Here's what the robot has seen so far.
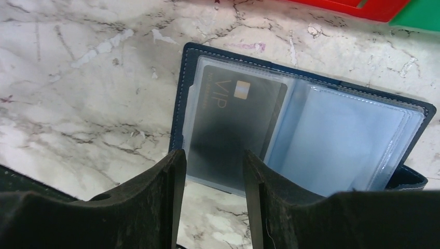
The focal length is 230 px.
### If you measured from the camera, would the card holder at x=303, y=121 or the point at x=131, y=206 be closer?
The point at x=131, y=206, it seems.

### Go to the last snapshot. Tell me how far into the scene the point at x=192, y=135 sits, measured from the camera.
Estimated at 162 millimeters.

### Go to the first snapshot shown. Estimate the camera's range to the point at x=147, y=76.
Roughly 163 millimeters from the viewpoint.

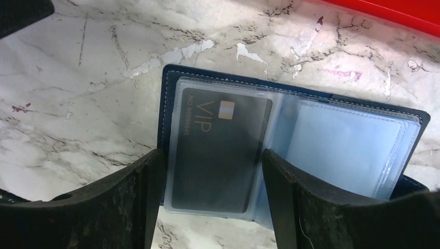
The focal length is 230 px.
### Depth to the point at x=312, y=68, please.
Looks like 134 millimeters.

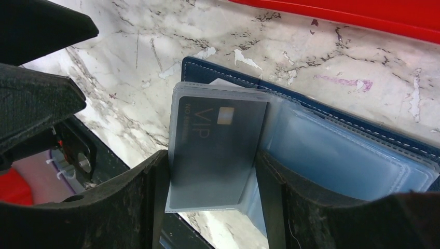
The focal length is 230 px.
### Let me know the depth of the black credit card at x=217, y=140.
I'd estimate 133 millimeters.

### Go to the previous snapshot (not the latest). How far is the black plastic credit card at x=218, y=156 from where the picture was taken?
I'd estimate 146 millimeters.

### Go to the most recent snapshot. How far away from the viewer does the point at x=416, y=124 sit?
About 101 millimeters from the camera.

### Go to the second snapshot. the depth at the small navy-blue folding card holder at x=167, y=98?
Around 141 millimeters.

